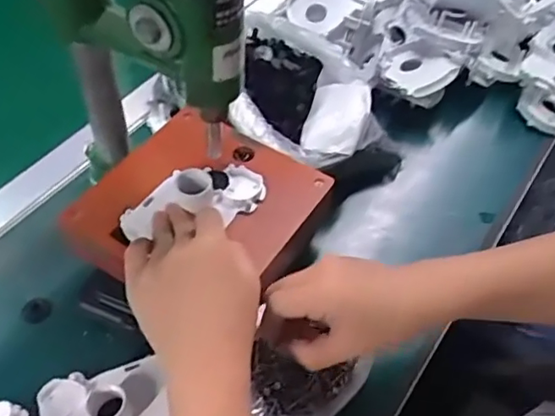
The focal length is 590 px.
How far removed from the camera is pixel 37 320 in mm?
457

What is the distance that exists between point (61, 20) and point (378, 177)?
0.302 meters

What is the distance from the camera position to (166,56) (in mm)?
351

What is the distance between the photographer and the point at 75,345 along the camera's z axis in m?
0.452

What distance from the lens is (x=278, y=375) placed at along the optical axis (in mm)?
423

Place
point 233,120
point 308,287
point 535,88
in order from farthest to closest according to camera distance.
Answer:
point 535,88
point 233,120
point 308,287

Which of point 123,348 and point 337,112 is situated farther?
point 337,112

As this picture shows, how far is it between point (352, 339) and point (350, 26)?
0.371 meters

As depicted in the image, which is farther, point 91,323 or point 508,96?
point 508,96

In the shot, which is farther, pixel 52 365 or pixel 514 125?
pixel 514 125

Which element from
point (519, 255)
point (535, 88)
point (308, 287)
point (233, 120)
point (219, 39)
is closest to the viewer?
point (219, 39)

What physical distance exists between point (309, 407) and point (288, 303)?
88 mm

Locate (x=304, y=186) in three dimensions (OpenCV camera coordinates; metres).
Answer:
(0.022, -0.017, 0.466)

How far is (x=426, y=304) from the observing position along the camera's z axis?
0.388 metres

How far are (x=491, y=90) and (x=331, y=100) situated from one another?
0.202m

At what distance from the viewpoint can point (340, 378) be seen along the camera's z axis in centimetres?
42.4

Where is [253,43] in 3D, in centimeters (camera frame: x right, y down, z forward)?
(-2.5, -17.1, 61.9)

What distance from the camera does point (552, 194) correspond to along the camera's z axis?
2.521 ft

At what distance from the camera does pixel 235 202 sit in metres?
0.442

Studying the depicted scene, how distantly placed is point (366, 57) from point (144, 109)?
0.763ft

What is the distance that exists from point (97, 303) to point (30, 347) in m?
0.062

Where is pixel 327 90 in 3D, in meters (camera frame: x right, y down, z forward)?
(0.045, -0.105, 0.534)

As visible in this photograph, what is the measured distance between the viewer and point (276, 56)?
60.5 cm
